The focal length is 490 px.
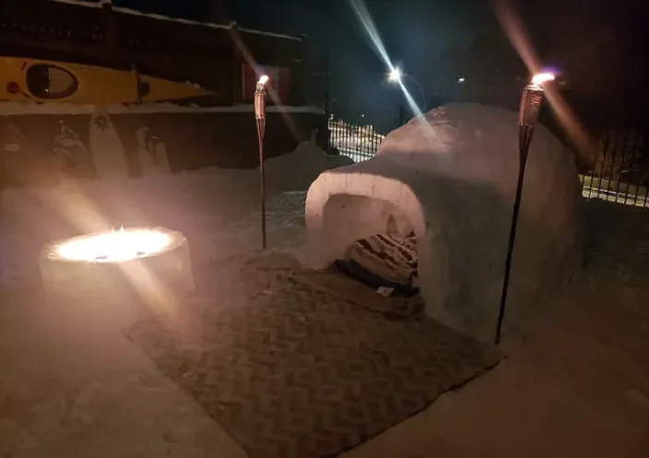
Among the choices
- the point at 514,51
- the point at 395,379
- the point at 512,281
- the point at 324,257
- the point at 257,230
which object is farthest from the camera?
the point at 514,51

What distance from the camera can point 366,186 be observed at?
16.3 feet

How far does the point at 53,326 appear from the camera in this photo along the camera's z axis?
461 centimetres

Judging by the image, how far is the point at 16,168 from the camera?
8641 mm

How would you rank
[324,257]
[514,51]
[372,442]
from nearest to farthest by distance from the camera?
[372,442] → [324,257] → [514,51]

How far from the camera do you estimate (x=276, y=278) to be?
5.84 metres

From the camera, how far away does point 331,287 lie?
5.50m

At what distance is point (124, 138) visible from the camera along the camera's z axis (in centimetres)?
987

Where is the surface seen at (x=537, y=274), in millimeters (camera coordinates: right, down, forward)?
(2321, 491, 5277)

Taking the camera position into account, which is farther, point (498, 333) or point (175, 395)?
point (498, 333)

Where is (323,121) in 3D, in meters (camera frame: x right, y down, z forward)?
(-0.04, -3.09, 13.89)

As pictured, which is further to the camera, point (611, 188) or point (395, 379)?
point (611, 188)

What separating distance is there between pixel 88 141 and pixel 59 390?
6.88 metres

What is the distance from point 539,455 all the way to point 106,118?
9306 mm

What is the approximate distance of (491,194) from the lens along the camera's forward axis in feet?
16.2

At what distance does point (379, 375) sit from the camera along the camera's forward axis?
13.0 feet

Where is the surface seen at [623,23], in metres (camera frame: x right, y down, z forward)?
(8.80, -6.05, 14.28)

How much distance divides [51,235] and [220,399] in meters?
5.02

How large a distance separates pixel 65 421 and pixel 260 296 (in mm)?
2352

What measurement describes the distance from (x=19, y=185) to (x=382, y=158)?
6.78 metres

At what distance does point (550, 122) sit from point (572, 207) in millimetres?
11458

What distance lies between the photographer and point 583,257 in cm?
615

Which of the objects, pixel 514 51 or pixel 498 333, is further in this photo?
pixel 514 51
